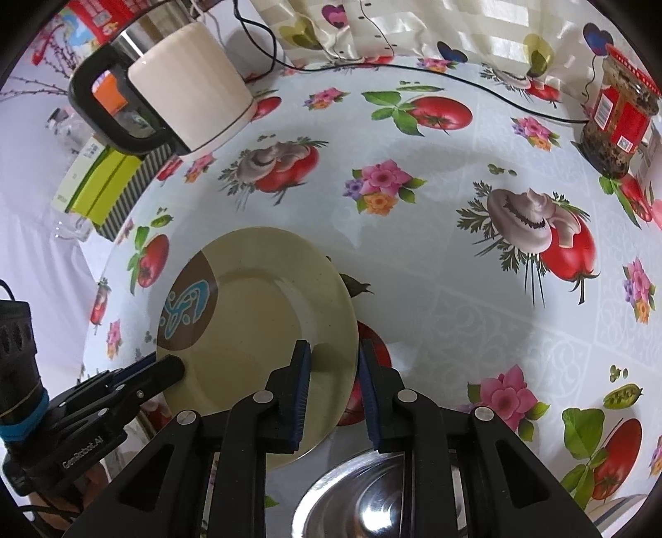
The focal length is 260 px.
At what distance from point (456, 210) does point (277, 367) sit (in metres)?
0.153

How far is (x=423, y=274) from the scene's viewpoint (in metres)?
0.149

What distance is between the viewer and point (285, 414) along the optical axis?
0.071m

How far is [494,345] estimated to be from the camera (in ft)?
0.396

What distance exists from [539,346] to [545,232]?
0.081 m

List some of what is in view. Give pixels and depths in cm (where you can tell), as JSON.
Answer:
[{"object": "red-labelled jar", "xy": [616, 120]}, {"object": "green-yellow box", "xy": [99, 190]}, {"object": "steel bowl", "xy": [372, 504]}, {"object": "cream kettle", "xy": [194, 82], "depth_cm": 19.9}]

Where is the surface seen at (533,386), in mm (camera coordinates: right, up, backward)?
(118, -61, -104)

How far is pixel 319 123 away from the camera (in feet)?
0.766

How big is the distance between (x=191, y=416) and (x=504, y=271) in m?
0.175

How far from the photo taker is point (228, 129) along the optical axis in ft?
0.889

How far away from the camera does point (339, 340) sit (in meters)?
0.121

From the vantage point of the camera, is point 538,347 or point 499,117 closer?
point 538,347

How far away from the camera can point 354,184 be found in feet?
0.618

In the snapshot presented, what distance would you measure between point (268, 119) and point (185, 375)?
300mm

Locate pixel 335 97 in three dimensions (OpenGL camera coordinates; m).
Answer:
(0.007, 0.220, -0.248)

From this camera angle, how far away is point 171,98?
198 mm

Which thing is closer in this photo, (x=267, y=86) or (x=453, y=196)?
(x=453, y=196)

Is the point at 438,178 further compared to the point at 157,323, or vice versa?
the point at 157,323
